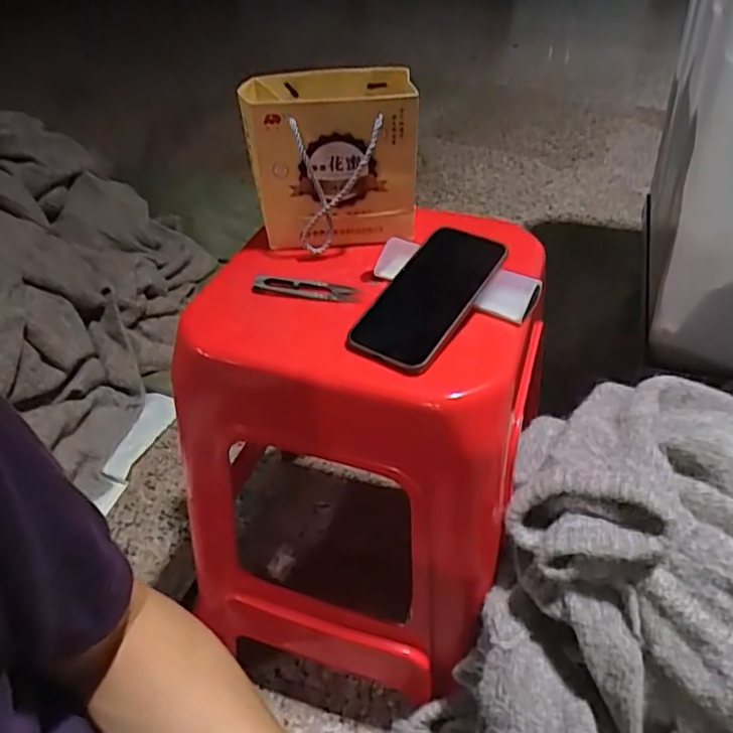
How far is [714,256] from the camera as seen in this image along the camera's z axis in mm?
827

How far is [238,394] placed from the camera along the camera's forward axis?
54.4 centimetres

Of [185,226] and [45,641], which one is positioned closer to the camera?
[45,641]

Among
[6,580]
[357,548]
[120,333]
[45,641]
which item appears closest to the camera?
[6,580]

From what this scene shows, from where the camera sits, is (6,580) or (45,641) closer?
(6,580)

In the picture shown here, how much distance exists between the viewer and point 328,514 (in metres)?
0.968

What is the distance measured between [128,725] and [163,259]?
111.8 cm

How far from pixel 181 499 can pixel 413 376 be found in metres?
0.623

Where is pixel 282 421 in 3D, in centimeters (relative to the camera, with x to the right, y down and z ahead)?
(-7.2, 4.7, 53.8)

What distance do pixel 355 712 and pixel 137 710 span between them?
0.489 m

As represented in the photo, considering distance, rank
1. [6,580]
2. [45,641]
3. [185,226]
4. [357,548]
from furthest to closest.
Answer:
[185,226] > [357,548] > [45,641] > [6,580]

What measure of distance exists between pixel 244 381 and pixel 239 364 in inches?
0.64

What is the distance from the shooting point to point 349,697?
30.44 inches

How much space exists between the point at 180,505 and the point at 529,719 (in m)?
0.607

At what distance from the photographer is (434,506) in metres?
0.539

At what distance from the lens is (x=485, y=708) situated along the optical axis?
0.575m

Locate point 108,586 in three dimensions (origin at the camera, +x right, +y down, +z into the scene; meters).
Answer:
(-0.135, 0.115, 0.329)

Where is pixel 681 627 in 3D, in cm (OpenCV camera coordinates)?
(25.1, 20.9, 50.1)

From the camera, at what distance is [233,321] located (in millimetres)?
548

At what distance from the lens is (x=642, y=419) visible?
0.579 meters

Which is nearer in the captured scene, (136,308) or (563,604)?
(563,604)

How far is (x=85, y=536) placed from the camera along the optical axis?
30.6cm

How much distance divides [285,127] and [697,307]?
617 millimetres
